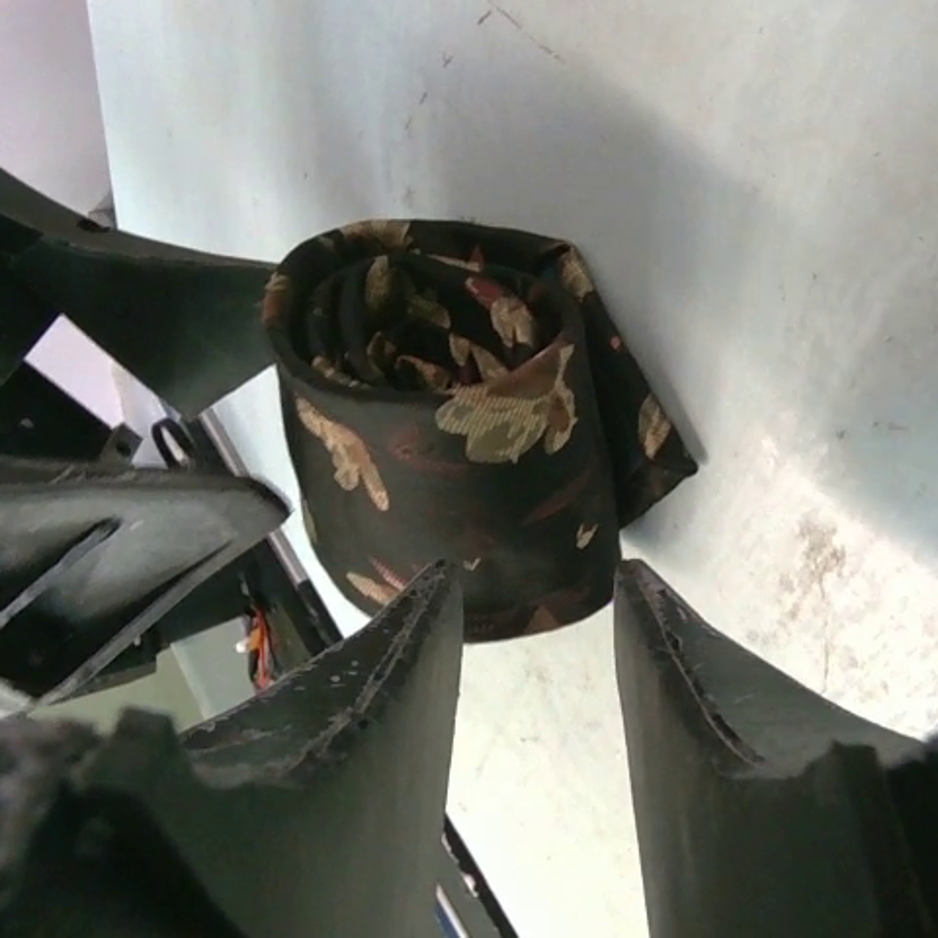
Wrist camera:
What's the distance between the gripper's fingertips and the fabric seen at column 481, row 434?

2.7 cm.

